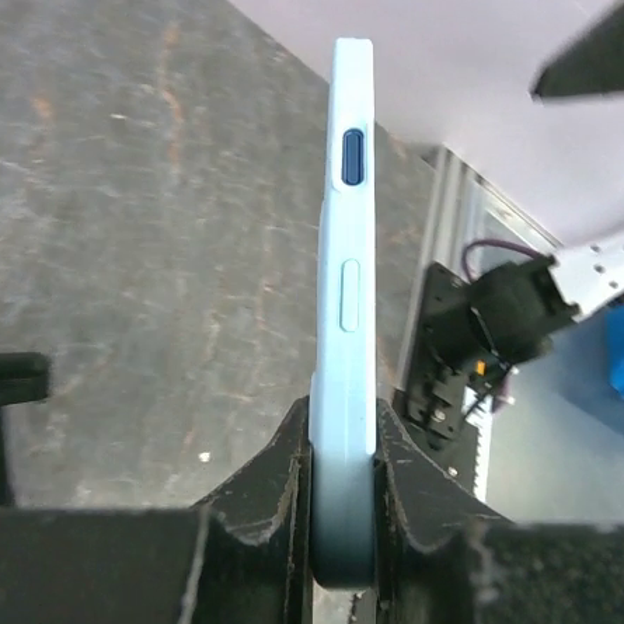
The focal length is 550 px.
estimated width of the phone: 1.2 cm
